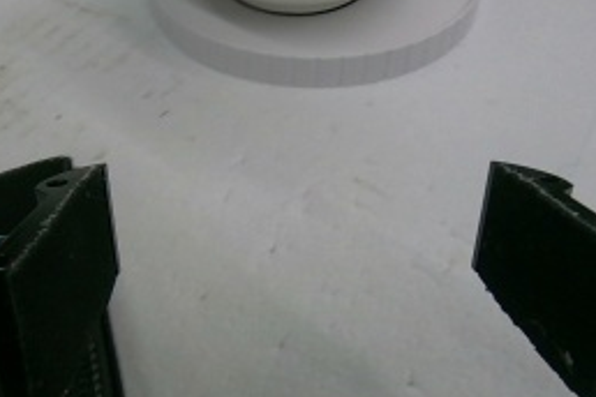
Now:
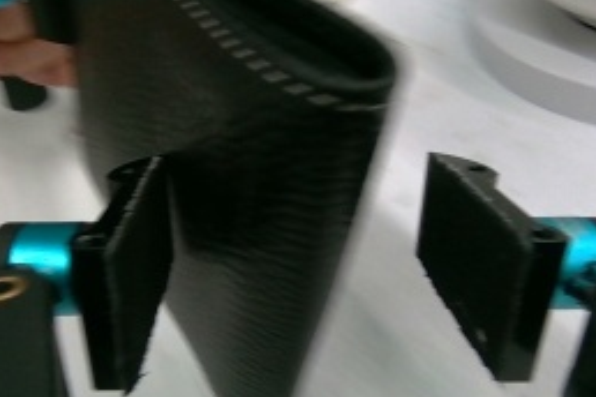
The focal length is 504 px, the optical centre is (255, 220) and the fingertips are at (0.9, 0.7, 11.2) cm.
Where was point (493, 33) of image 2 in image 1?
[166, 3]
